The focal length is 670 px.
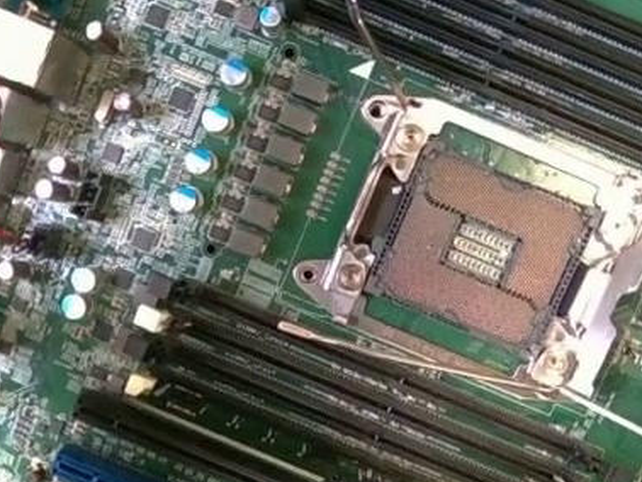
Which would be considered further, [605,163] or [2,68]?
[605,163]

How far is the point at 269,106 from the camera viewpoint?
0.215 m

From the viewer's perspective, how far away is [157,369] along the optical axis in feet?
0.684

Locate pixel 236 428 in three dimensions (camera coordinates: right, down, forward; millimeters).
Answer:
(-27, 60, 209)

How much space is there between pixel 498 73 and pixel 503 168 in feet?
0.096

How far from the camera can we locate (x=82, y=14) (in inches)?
8.55

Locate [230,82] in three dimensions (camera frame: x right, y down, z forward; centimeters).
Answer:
(-2.8, -4.8, 20.8)

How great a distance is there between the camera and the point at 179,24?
21.7 centimetres

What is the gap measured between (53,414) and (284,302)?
3.44 inches

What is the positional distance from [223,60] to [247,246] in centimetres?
6.0

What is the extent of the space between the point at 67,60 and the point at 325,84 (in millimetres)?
78

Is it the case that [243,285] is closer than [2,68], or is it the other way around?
[2,68]

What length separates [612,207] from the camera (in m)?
0.212

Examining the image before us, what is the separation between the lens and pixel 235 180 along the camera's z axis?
0.708ft

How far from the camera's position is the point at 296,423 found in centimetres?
21.4

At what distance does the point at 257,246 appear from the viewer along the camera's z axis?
0.684ft

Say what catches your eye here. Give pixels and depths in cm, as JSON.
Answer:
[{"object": "motherboard", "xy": [185, 199], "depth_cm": 20.7}]
